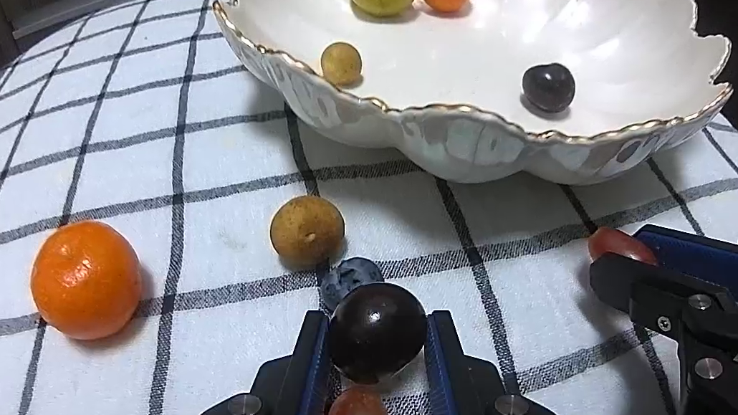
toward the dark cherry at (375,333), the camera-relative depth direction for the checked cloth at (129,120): closer
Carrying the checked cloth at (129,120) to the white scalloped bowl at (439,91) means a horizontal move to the right in the frame.
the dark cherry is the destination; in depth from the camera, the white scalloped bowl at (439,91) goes closer
